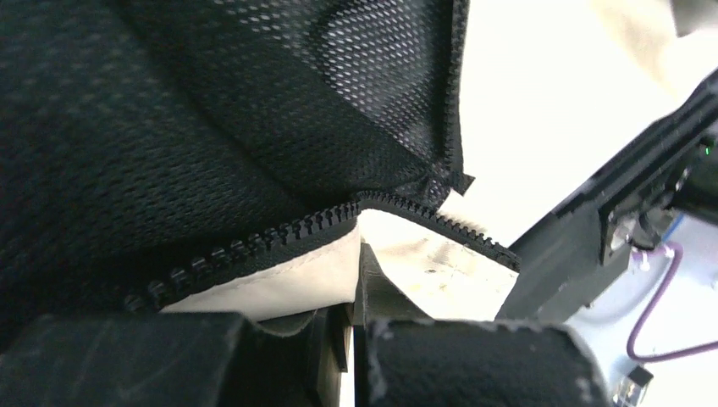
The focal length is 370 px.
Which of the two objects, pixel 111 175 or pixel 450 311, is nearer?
pixel 111 175

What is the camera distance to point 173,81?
3.55 inches

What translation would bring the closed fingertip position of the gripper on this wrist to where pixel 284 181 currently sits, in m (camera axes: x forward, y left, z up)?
(-0.029, 0.022, 0.025)

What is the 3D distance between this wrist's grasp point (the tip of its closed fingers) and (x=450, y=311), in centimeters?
5.7

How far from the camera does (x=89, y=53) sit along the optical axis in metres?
0.079

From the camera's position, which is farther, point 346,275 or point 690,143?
point 690,143

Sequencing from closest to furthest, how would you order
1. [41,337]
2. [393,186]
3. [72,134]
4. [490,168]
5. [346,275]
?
[41,337]
[72,134]
[346,275]
[393,186]
[490,168]

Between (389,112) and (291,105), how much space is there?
38 millimetres

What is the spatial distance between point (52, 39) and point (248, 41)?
1.62 inches

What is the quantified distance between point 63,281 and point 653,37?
11.30 inches

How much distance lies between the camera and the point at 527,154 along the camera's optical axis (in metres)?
0.188

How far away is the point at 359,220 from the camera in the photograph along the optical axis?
13.7 cm

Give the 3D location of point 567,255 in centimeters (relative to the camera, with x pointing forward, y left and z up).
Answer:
(27.2, -15.2, -3.6)

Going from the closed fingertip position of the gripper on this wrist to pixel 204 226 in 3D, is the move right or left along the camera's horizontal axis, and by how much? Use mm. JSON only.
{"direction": "left", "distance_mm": 43}

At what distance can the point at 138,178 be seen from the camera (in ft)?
0.309

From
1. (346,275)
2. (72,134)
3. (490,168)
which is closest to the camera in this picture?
(72,134)

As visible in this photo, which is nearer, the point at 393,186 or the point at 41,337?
the point at 41,337

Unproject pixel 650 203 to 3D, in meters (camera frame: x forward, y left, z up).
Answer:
(0.291, -0.230, 0.003)

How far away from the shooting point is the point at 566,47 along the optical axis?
0.169 m

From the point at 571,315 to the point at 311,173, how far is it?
316 mm

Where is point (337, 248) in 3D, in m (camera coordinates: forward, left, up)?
(0.126, 0.009, -0.014)

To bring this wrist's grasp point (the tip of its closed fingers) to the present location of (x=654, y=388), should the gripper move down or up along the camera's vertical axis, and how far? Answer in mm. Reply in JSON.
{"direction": "down", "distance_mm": 298}

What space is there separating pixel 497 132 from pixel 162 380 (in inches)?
6.47

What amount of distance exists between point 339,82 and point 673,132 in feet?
0.953

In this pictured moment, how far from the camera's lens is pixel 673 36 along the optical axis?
8.27 inches

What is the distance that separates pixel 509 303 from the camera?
0.841 ft

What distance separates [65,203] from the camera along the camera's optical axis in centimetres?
8.8
